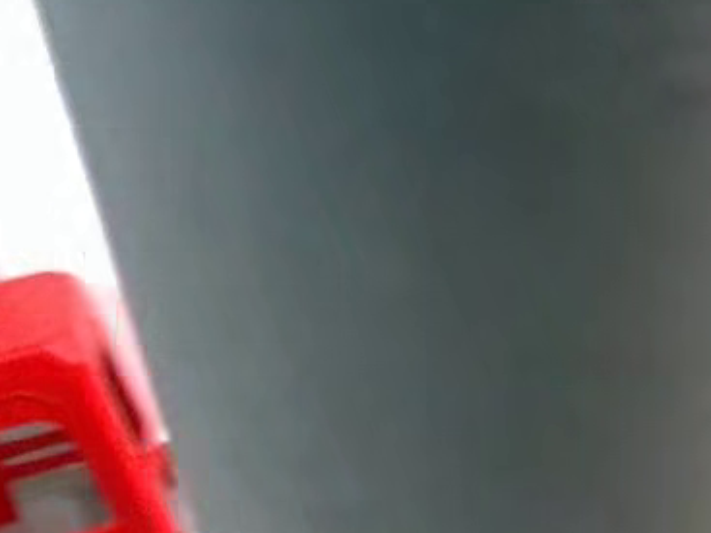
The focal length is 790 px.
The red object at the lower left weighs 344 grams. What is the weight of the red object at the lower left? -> 344 grams
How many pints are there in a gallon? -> There are 8 pints in a gallon.
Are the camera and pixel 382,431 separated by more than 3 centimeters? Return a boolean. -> true
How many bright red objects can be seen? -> Just one
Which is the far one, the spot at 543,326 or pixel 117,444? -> pixel 117,444
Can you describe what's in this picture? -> A blurry close-up shows a large plain dark grey surface, with a bright white area and part of a red plastic-looking object with openings at the left.
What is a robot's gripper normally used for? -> Grasping and holding things
